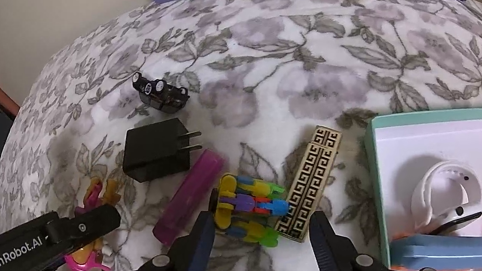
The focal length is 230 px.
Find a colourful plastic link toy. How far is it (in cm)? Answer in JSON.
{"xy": [243, 202], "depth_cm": 12.5}
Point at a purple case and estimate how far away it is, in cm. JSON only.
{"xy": [201, 178], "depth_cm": 16.8}
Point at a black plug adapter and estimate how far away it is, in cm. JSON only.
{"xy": [157, 150], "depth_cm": 16.5}
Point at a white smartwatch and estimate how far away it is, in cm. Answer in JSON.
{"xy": [432, 222], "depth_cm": 10.6}
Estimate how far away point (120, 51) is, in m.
0.302
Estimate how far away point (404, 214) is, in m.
0.134
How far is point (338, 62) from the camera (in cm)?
19.6
